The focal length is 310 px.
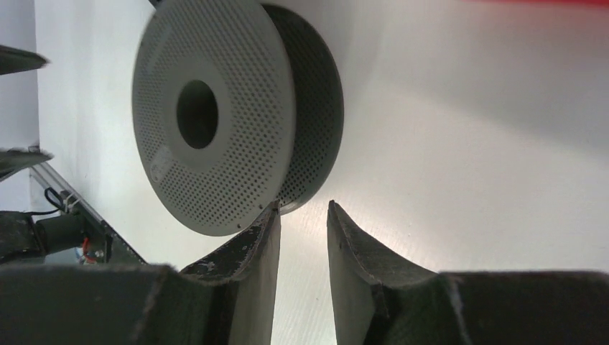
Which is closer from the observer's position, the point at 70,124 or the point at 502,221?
the point at 502,221

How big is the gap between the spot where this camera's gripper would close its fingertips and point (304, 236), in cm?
14.0

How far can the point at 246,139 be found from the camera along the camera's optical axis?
216 millimetres

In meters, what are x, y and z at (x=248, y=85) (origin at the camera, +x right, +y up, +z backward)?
(-0.040, 0.058, -0.209)

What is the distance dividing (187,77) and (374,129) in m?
0.151

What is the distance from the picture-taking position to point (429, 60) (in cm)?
20.3

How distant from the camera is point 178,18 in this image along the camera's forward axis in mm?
239

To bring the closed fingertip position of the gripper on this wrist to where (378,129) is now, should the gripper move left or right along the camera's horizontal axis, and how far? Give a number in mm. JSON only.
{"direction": "right", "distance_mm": 54}

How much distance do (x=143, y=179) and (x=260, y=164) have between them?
11.77 inches

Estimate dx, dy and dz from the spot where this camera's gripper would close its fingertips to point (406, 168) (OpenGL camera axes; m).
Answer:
(0.073, 0.020, -0.071)

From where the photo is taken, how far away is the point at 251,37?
200 mm

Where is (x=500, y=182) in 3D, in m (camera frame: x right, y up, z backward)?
(0.119, -0.006, -0.189)

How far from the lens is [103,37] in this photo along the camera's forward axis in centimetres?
44.8

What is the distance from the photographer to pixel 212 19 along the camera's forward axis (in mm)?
217

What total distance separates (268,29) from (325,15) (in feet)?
0.237

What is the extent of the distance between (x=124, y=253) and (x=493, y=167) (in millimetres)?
531

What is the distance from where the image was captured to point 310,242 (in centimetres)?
28.0

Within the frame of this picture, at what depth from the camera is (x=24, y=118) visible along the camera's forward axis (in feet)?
2.253

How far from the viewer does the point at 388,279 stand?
6.4cm

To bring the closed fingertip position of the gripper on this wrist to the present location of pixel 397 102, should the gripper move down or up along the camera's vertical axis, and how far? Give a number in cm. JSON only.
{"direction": "up", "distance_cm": 6.6}

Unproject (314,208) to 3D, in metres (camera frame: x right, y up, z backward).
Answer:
(0.007, -0.032, -0.273)

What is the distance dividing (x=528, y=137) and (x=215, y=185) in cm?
21.2

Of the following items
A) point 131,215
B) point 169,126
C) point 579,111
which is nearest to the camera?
point 579,111

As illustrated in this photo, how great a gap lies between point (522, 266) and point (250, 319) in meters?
0.191

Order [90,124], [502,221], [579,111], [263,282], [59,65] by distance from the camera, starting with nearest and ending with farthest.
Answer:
[263,282]
[579,111]
[502,221]
[90,124]
[59,65]

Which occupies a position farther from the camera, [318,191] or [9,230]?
[9,230]
